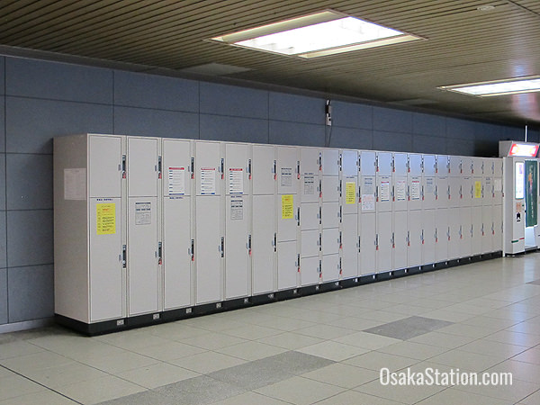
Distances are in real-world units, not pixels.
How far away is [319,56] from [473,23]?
199 centimetres

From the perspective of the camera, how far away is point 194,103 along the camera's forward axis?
8289mm

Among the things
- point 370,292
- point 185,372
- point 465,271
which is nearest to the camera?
point 185,372

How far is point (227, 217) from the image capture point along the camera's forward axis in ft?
25.4

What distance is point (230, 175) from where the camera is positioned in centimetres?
773

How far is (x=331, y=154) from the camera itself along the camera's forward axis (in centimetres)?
927

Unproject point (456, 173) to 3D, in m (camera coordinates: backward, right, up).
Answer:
(-12.21, 3.80, 0.60)

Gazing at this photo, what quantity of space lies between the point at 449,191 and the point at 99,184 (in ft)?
25.4

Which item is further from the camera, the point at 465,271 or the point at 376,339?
the point at 465,271

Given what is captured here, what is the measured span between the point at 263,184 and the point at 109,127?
2.15 meters

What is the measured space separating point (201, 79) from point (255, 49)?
67.6 inches

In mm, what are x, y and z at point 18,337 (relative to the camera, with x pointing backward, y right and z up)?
(-6434, -2700, -1454)

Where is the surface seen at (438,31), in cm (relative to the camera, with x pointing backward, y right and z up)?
(-603, 170, 172)

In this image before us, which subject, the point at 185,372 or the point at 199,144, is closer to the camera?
the point at 185,372

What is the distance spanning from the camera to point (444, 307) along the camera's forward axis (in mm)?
8039

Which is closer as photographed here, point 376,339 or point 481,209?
point 376,339

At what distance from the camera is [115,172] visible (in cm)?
659

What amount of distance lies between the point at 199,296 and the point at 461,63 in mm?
4481

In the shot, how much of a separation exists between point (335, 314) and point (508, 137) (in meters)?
10.4

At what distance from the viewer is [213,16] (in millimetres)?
5465

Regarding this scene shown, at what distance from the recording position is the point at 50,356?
18.9 feet

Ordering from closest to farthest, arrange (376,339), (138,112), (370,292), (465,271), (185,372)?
1. (185,372)
2. (376,339)
3. (138,112)
4. (370,292)
5. (465,271)

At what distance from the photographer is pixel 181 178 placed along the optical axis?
7.19m
